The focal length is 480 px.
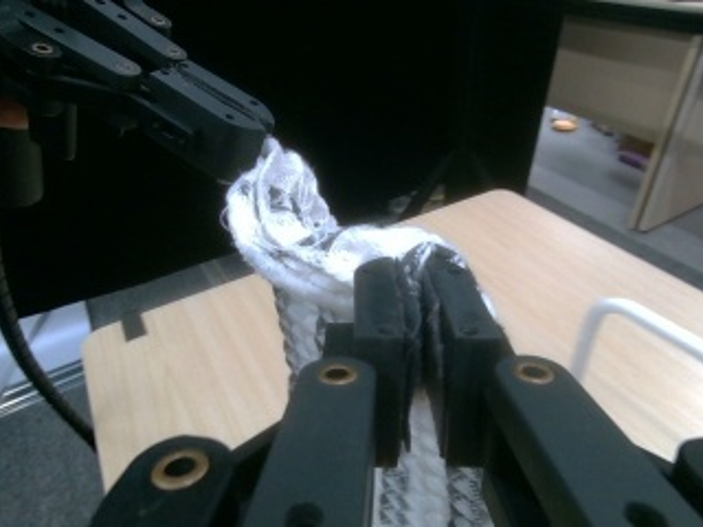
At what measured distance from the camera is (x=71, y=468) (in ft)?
3.669

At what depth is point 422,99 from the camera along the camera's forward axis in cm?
146.5

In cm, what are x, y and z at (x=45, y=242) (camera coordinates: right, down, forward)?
(-72.5, -4.9, 114.0)

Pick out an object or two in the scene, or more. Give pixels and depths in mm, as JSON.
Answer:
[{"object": "cloth", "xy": [308, 236], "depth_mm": 124}]

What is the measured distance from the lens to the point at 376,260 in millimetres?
110

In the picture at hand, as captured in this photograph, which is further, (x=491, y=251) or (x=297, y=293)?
(x=491, y=251)

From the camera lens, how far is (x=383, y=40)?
1305mm

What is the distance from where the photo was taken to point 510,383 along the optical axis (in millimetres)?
66

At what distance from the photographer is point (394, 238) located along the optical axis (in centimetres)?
12.3

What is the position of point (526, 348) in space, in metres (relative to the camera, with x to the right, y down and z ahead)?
(0.170, 0.082, 0.459)

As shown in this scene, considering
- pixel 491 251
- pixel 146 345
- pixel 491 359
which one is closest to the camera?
pixel 491 359

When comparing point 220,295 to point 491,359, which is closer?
point 491,359

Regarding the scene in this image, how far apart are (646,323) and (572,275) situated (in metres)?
0.356

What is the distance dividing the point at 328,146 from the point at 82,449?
39.60 inches

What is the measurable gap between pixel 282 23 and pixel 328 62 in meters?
0.159

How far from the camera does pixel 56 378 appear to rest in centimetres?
131.2

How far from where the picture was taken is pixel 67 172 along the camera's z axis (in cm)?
108.0

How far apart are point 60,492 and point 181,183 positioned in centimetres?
76.4
